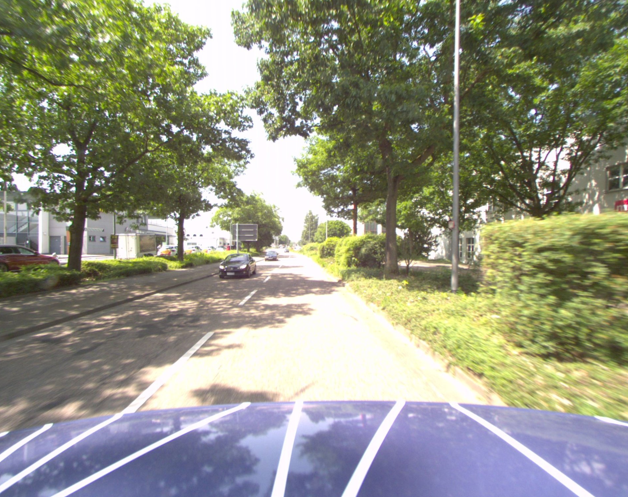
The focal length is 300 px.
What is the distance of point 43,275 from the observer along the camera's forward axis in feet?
33.6

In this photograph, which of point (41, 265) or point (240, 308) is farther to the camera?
point (41, 265)

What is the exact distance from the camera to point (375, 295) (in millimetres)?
8567

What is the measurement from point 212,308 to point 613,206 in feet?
103

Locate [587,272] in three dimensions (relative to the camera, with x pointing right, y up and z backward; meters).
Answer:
(2.47, -0.21, -2.87)

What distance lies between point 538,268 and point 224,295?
969 centimetres

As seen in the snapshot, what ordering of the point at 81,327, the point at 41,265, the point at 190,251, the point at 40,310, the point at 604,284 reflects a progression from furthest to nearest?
the point at 190,251
the point at 41,265
the point at 40,310
the point at 81,327
the point at 604,284

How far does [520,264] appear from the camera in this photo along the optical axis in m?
3.26

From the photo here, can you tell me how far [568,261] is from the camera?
112 inches

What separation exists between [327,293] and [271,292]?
86.4 inches

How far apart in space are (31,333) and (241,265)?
10.7 m

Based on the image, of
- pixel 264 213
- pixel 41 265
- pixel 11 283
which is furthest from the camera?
pixel 264 213

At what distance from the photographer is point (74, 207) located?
13590 mm

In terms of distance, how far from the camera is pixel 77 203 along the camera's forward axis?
12.5 metres

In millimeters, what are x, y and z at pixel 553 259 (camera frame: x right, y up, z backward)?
(2221, -99, -2921)

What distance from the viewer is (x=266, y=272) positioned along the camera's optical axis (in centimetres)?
2166

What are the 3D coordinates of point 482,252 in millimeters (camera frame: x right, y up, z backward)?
(2313, -57, -4294)

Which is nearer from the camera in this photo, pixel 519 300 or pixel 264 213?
pixel 519 300

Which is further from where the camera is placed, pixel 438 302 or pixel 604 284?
pixel 438 302

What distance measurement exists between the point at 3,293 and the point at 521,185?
30.0 m

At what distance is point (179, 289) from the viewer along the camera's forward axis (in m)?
12.8

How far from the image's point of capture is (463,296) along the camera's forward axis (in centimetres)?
890

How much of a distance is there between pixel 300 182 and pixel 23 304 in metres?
17.1
